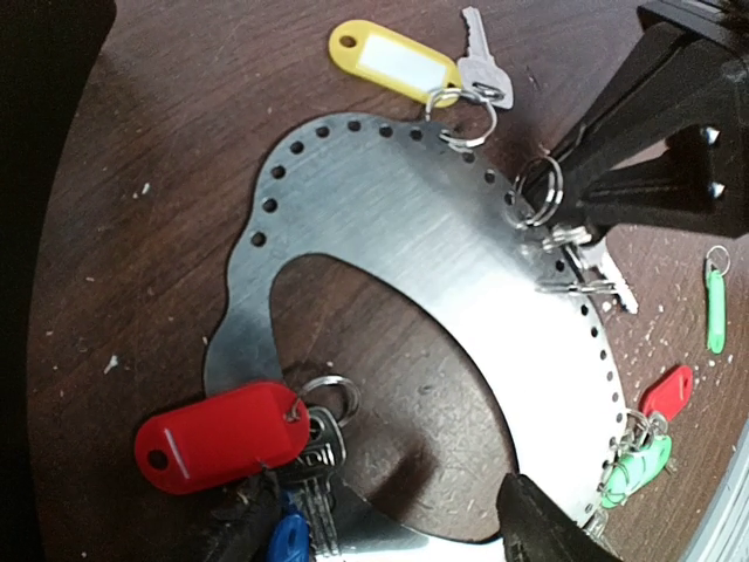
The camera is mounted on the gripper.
- For a robot that picked up the blue-tagged key @ (x=289, y=541), which way would it carry it to reach the green-tagged key @ (x=636, y=468), left or right in the frame?
- Right.
- Look at the green-tagged key @ (x=636, y=468). Is the blue-tagged key @ (x=289, y=541) closer to the camera than that, or farther?
- Closer.
